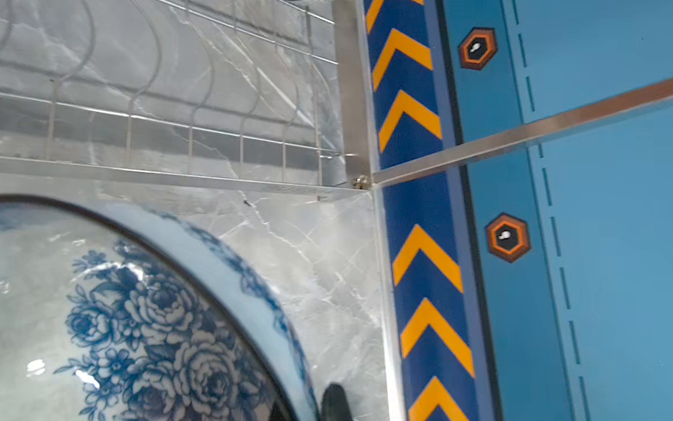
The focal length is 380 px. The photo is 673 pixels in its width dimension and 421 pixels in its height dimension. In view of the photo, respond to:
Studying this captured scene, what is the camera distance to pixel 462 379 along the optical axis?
444 millimetres

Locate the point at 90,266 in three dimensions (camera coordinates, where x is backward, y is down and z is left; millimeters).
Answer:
(-119, 16, 79)

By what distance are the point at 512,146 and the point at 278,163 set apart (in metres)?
0.192

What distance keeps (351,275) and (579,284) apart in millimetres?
207

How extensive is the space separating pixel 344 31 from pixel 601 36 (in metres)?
0.231

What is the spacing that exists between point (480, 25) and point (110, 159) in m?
0.396

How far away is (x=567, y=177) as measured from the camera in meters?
0.372

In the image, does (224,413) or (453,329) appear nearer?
(224,413)

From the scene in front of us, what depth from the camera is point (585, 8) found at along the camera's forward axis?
36.1cm

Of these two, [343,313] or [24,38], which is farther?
[343,313]

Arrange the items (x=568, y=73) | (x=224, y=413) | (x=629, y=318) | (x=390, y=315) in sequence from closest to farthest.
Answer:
(x=224, y=413)
(x=629, y=318)
(x=568, y=73)
(x=390, y=315)

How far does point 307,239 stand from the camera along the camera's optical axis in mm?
360

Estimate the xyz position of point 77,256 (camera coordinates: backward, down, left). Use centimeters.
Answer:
(-11.4, 1.3, 8.0)

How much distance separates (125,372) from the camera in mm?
132

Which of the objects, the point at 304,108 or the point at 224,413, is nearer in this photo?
the point at 224,413

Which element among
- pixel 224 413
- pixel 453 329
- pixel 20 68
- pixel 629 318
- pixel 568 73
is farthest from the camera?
pixel 453 329

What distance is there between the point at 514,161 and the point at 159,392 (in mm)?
380

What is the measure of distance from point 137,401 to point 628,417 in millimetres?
385

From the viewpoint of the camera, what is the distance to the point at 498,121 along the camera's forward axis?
415 millimetres

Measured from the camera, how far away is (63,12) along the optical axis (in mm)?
238

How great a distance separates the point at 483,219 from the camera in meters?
0.427

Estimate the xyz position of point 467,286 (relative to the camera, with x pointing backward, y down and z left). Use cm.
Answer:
(-44.0, 7.7, -14.4)

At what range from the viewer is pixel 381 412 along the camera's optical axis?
1.302ft
